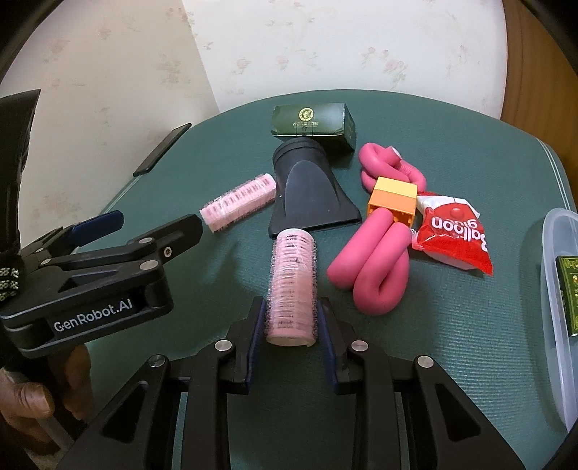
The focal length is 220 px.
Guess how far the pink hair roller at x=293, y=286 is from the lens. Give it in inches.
4.7 in
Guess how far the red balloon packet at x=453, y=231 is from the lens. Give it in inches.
4.4 in
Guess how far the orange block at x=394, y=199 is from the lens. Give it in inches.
5.3 in
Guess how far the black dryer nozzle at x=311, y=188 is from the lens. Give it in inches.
6.4 in
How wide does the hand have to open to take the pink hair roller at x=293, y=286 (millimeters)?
27 mm
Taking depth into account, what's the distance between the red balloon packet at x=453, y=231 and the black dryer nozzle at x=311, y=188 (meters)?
0.106 m
